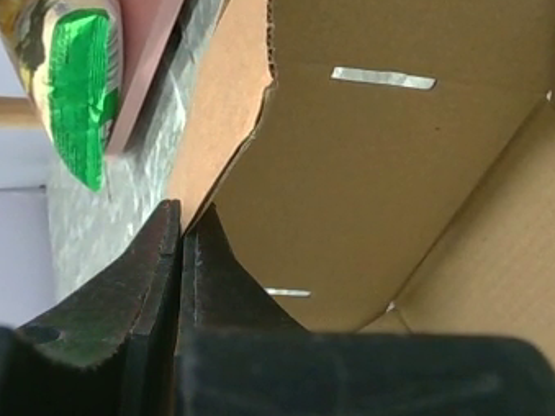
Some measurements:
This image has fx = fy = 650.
Estimate the camera's range to the spot at <46, 10>. Give it in cm. Leave out the unit. 42.8
Judge whether the spot at <56, 61> lies more than 80 cm away from the camera. (yes/no) no
Depth of the spot at <23, 238> minus depth of the spot at <424, 339>? Give it in cm. Leave out the unit. 86.7
What distance separates the spot at <105, 95> from the camera? Give it in cm. Leave out the unit. 46.6
Can you tell how far the spot at <521, 302> is from the camera? Give it in cm. Leave out the unit. 20.8
Could you estimate how far the spot at <203, 138> is from the camera? Give it in cm. Leave out the unit. 13.3
